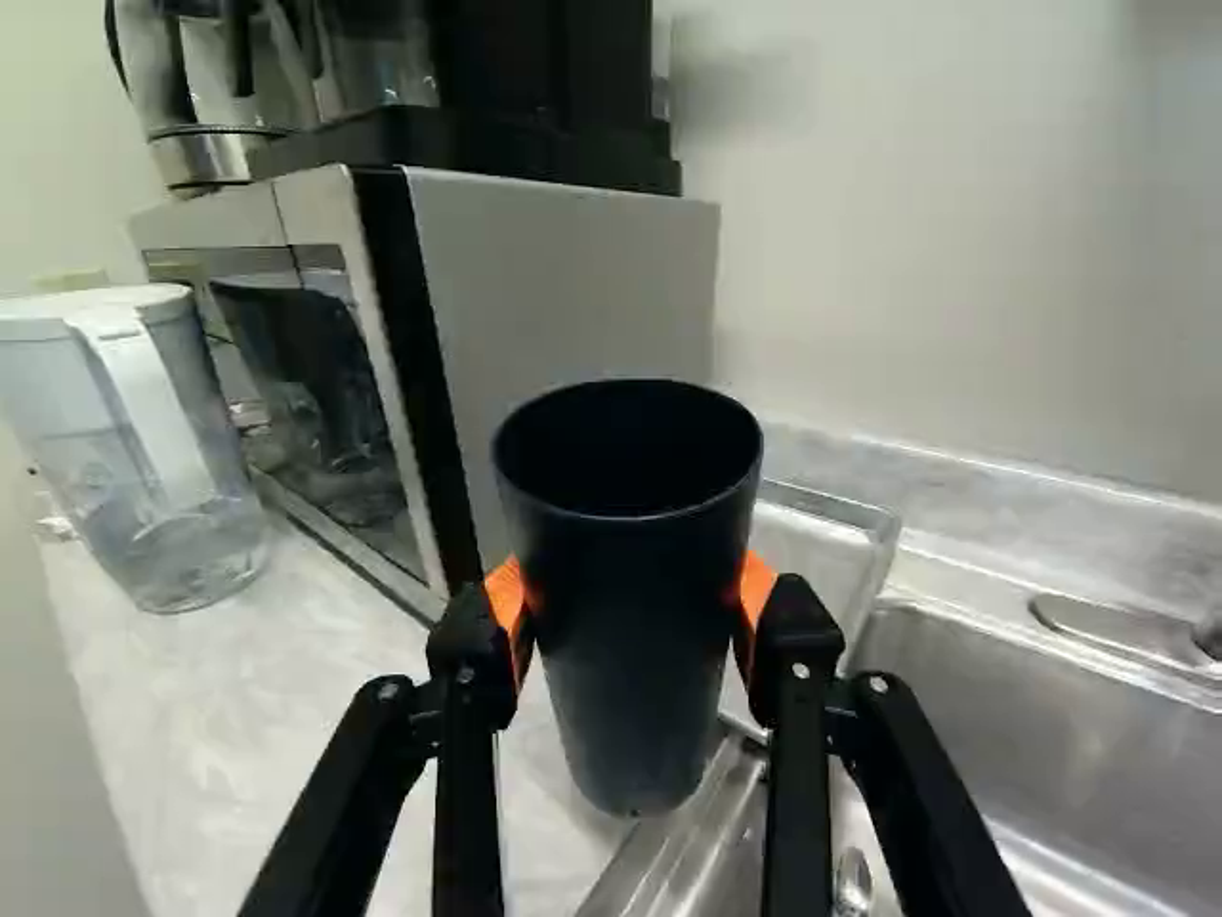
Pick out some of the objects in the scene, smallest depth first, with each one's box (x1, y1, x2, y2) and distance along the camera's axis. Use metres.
silver microwave: [130, 164, 720, 619], 0.240 m
black coffee maker: [107, 0, 682, 195], 0.313 m
stainless steel sink: [579, 556, 1222, 917], 0.353 m
clear plastic tray: [720, 480, 901, 741], 0.471 m

